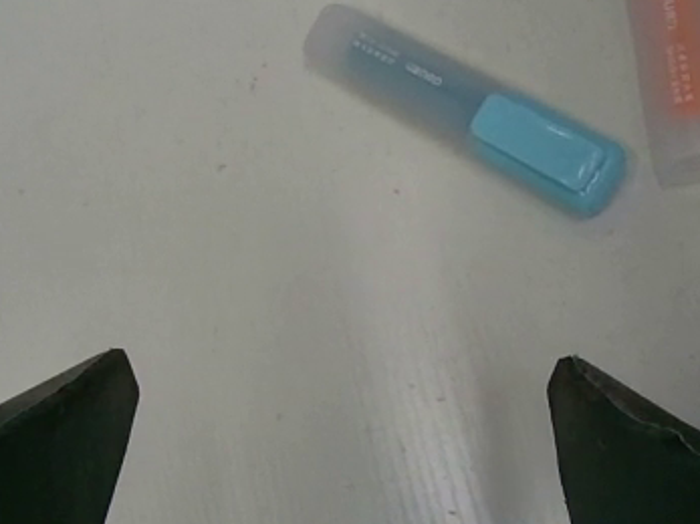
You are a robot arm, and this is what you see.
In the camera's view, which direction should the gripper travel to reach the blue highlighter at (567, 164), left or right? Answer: right
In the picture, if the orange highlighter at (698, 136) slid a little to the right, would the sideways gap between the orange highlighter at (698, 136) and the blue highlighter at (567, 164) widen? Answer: yes
